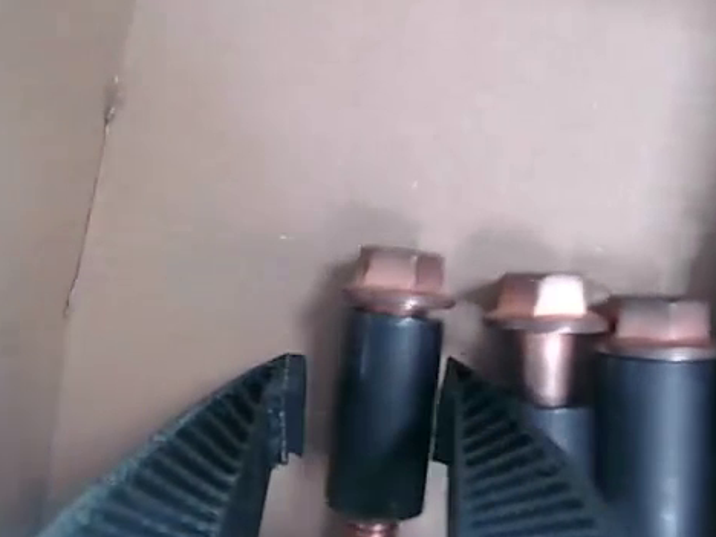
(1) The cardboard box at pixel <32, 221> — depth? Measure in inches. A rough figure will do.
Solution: The depth is 5 in.
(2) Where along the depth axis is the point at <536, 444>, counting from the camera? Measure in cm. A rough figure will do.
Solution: It's about 10 cm away.
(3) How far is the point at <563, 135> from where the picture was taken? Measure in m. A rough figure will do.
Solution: 0.14 m or so.
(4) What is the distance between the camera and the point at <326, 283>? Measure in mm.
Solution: Depth: 142 mm.
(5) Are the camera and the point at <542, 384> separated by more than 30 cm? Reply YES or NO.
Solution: NO
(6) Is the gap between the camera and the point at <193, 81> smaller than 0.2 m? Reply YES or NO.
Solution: YES
